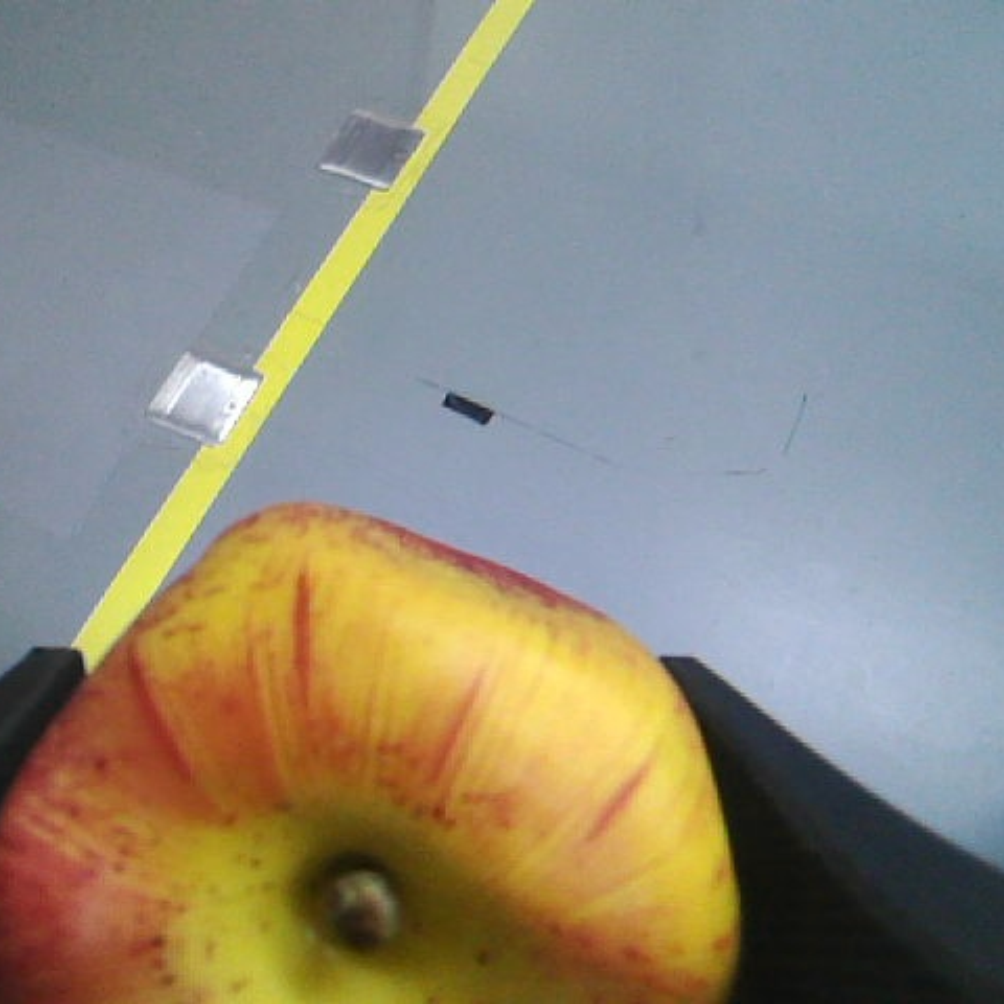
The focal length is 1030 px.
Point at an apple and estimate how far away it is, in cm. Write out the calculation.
Position in the image: (364, 768)
Edge pixels: (32, 754), (703, 754)
Size in the image = 703 - 32 = 671 px
True size ≈ 6.3 cm
Depth = focal length * true size / size in the image = 1030 * 6.3 / 671 = 9.7 cm
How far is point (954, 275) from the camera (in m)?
1.224
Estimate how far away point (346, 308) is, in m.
1.329
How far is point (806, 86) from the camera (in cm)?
138.4
